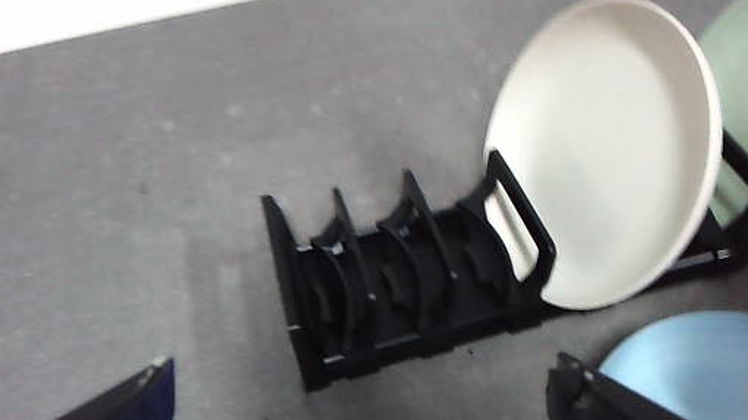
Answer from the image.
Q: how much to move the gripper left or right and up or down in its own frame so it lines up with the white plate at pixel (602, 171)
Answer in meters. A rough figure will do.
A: Move the gripper 0.16 meters right and 0.04 meters down.
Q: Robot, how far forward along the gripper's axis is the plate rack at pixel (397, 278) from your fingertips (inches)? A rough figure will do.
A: About 13 inches, forward only.
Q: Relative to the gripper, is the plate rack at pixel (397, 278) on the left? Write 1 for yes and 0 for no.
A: 0
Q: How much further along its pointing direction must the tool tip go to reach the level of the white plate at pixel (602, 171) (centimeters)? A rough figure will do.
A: About 32 centimeters along the axis.
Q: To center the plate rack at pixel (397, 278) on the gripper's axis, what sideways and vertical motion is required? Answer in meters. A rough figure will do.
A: To line the gripper up with the plate rack at pixel (397, 278) in its own frame, it should move 0.03 meters right and 0.13 meters down.
